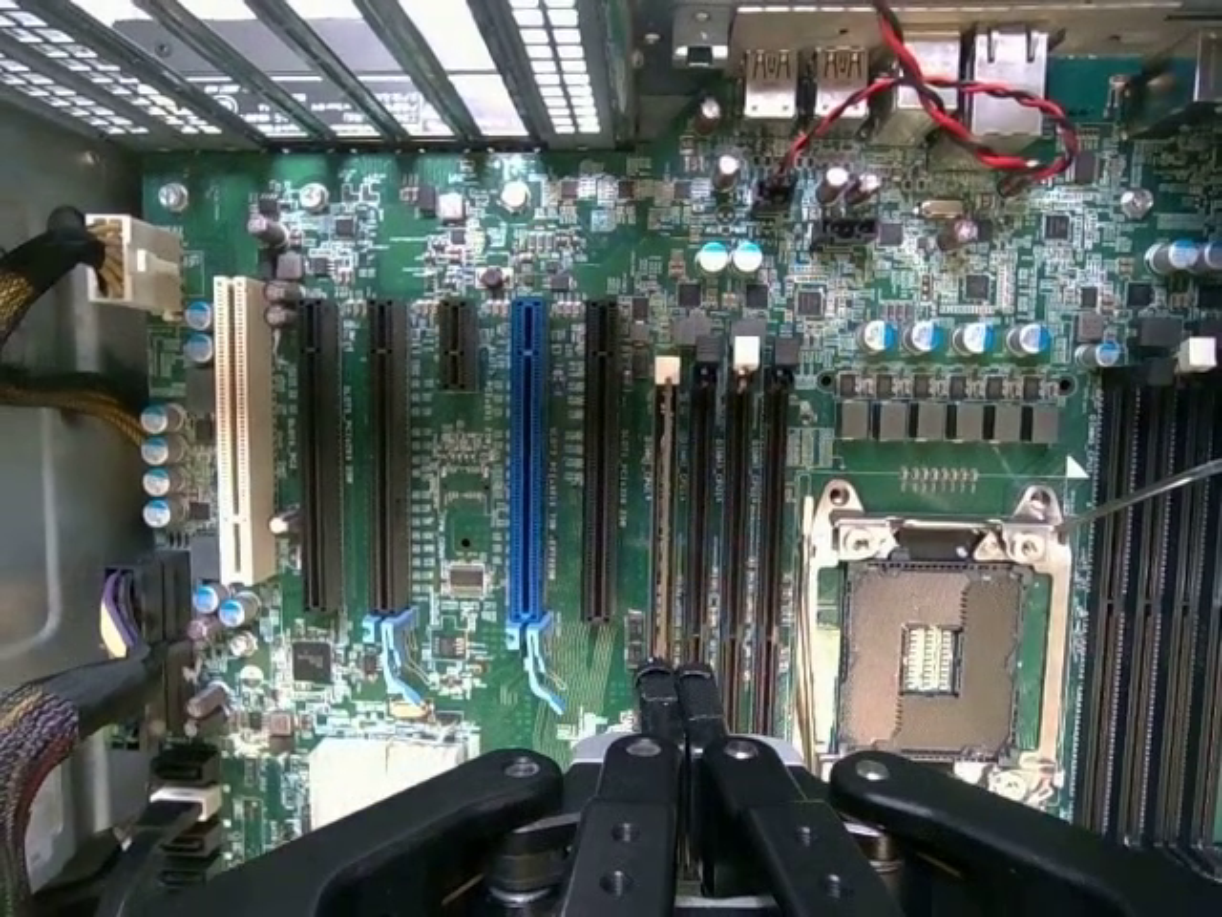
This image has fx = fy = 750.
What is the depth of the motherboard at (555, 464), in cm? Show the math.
Actual size ≈ 27.4 cm
Edge pixels: (146, 487), (1103, 435)
Size in the image = √((1103 - 146)² + (487 - 435)²) = 958 px
Distance = focal length · actual size / size in the image = 750 · 27.4 / 958 = 21.5 cm
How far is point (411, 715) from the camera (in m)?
0.225
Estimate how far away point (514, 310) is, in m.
0.207
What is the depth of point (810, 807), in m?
0.090
